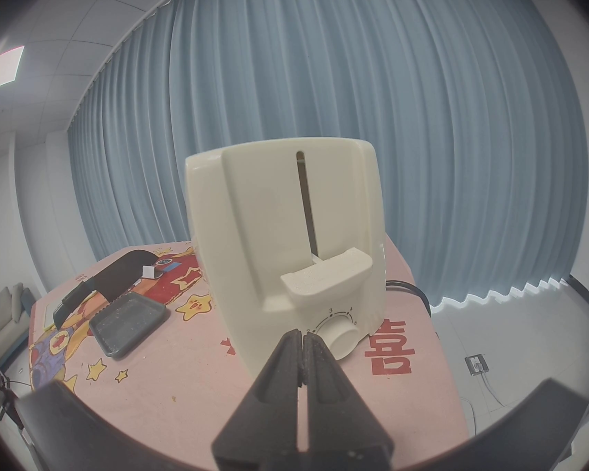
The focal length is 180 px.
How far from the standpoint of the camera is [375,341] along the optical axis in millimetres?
135

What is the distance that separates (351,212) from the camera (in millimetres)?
107

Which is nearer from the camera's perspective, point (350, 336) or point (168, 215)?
point (350, 336)

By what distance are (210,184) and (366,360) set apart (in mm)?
162

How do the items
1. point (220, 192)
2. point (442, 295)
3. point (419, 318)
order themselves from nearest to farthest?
point (220, 192) → point (419, 318) → point (442, 295)

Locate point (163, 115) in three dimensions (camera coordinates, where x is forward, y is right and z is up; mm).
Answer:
(932, -907, 828)

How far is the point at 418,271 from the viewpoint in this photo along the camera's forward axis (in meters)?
0.938

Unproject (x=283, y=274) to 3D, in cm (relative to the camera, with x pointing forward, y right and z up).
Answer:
(9.1, -0.6, -2.0)

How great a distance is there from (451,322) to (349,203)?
1302 millimetres

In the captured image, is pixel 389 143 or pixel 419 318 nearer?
pixel 419 318

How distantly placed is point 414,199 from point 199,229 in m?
1.015

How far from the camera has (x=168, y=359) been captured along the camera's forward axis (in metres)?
0.140

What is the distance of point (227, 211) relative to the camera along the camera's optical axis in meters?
0.077

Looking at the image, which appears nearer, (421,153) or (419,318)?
(419,318)

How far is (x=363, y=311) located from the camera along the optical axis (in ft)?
0.399

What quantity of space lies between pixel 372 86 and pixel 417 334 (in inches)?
39.92

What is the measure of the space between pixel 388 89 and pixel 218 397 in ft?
3.692

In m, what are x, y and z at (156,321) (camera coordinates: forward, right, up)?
(0.186, -0.183, -0.110)

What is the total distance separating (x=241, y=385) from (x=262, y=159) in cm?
16.3

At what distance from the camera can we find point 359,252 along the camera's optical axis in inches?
3.97

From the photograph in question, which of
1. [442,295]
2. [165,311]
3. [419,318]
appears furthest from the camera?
[442,295]

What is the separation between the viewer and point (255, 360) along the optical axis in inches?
3.91

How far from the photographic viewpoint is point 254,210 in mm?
83
